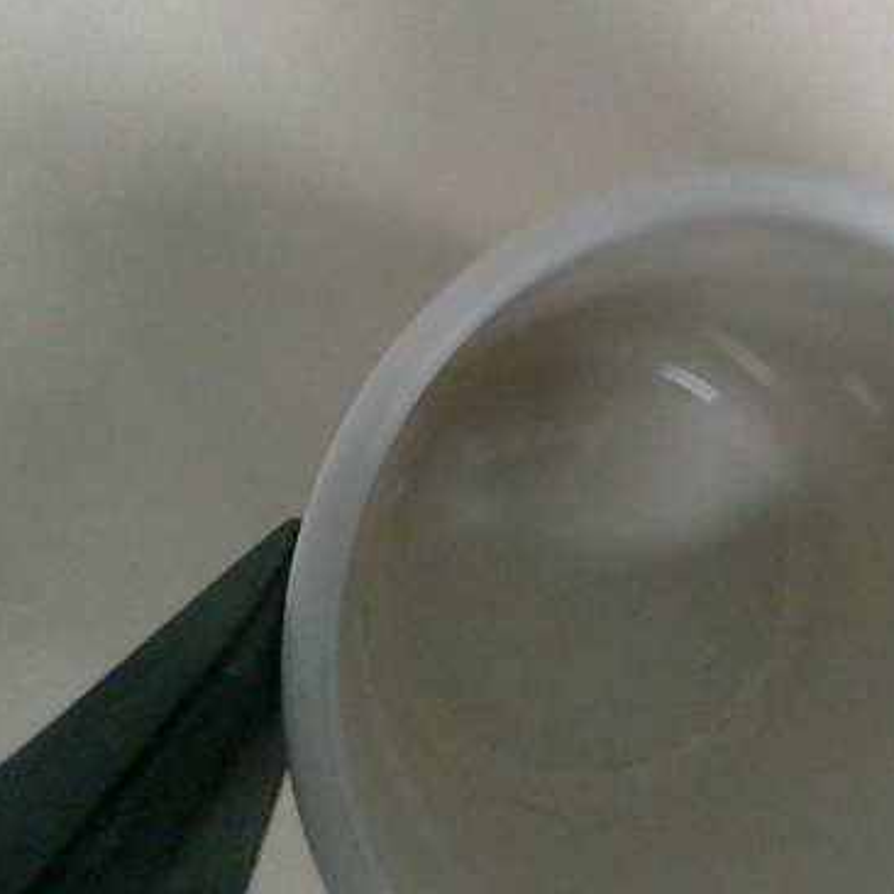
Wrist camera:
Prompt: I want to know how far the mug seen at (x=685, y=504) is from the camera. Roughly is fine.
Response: 165 millimeters or so.

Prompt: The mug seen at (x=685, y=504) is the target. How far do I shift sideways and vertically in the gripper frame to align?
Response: The gripper should go 10 millimeters to the right and 40 millimeters down.

